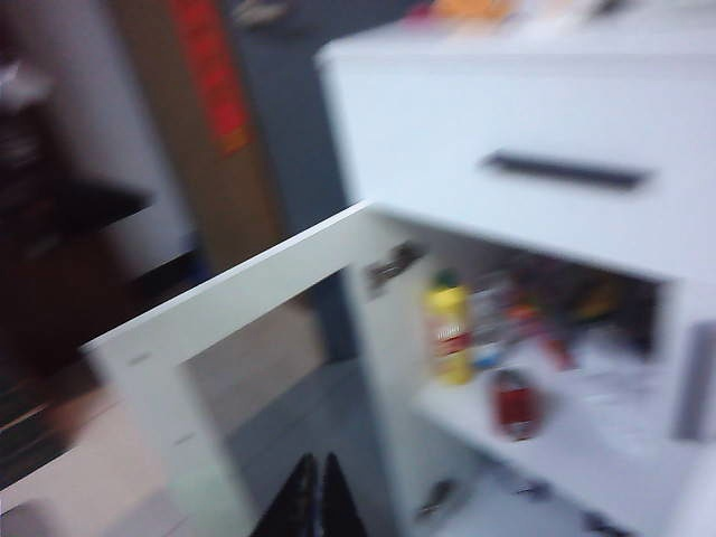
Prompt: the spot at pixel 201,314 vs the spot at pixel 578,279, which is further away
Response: Comparing how far the spot at pixel 201,314 and the spot at pixel 578,279 are from the camera, the farther is the spot at pixel 578,279.

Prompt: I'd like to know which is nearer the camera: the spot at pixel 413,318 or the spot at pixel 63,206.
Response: Comparing how far the spot at pixel 413,318 and the spot at pixel 63,206 are from the camera, the nearer is the spot at pixel 63,206.

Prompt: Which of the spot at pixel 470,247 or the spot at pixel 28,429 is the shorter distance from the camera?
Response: In this photo, of the spot at pixel 470,247 and the spot at pixel 28,429, the one closer to the camera is the spot at pixel 470,247.

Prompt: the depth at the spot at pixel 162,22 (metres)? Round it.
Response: From where the picture was taken, the spot at pixel 162,22 is about 1.65 m away.

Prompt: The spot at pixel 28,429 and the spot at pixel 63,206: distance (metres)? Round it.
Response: In the real scene, the spot at pixel 28,429 and the spot at pixel 63,206 are separated by 1.55 m, point to point.

